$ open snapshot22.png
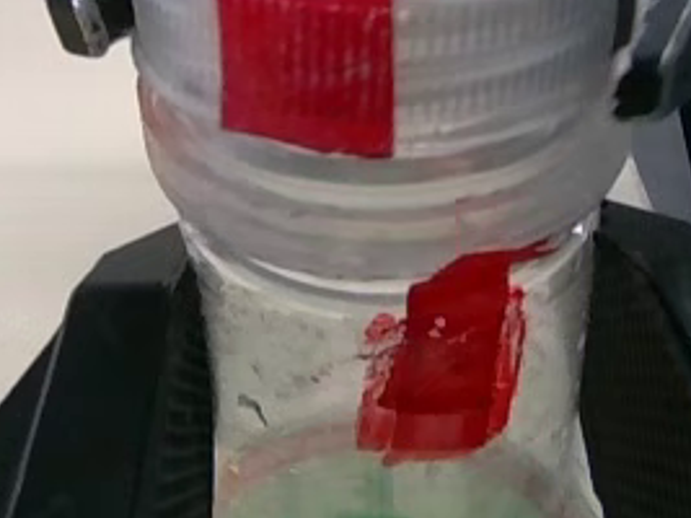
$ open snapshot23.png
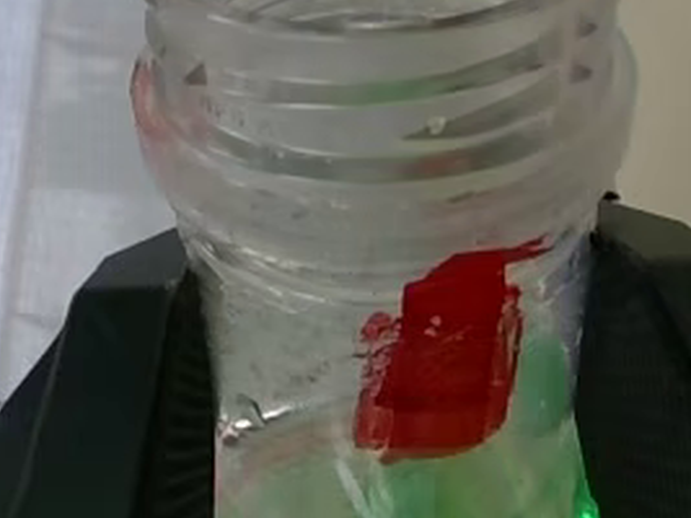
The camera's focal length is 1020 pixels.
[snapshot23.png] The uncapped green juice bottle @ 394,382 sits 8.1cm from the camera.
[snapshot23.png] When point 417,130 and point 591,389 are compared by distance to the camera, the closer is point 417,130.
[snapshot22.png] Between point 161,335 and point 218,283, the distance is 0.7cm.
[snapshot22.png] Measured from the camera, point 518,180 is 7.0cm away.
